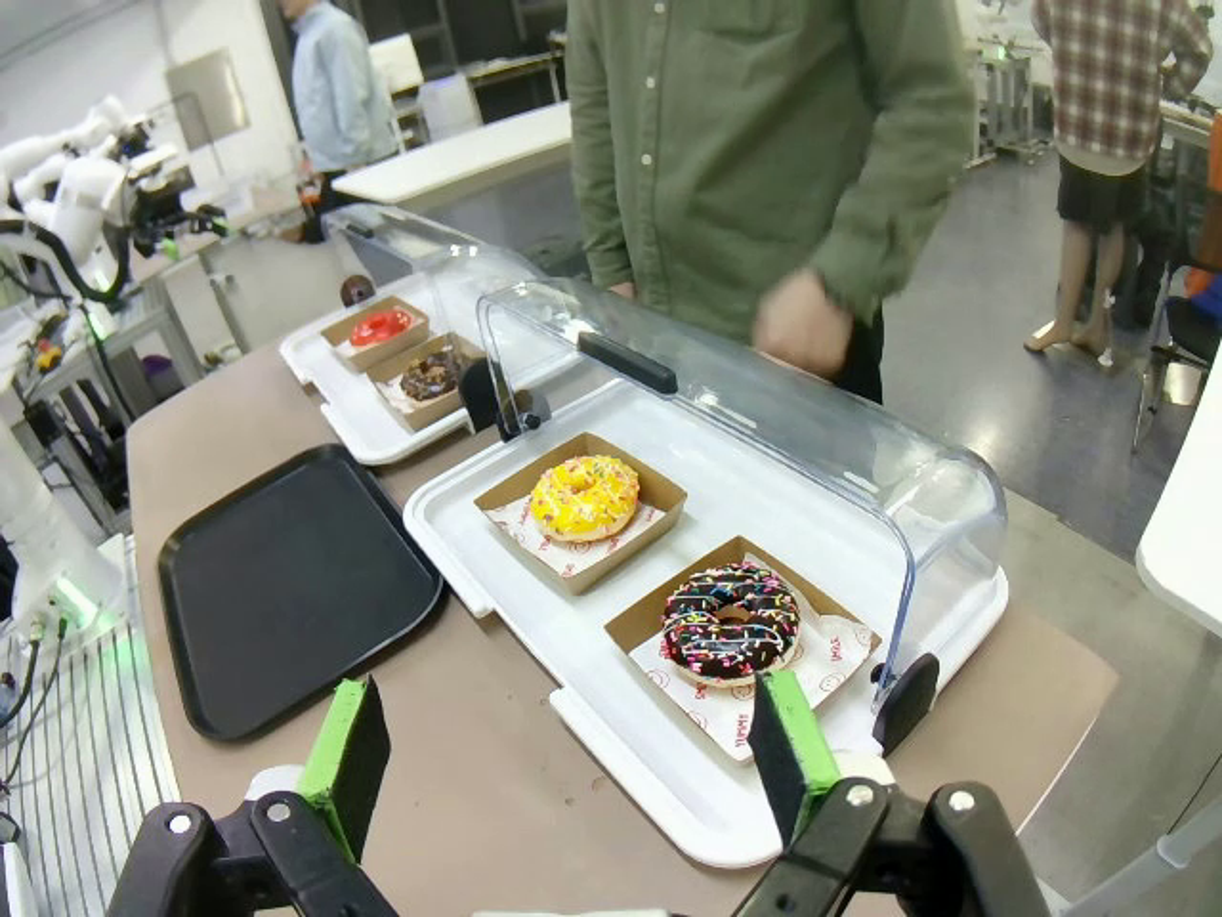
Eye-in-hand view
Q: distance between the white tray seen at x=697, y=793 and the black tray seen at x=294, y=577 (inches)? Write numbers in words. seventeen inches
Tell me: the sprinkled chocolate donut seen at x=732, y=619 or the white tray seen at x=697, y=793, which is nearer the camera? the white tray
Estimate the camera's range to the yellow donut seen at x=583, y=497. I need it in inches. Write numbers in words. twenty-two inches
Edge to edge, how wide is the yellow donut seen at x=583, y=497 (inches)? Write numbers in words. four inches
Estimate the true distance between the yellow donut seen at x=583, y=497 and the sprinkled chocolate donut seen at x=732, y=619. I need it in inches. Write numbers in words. seven inches
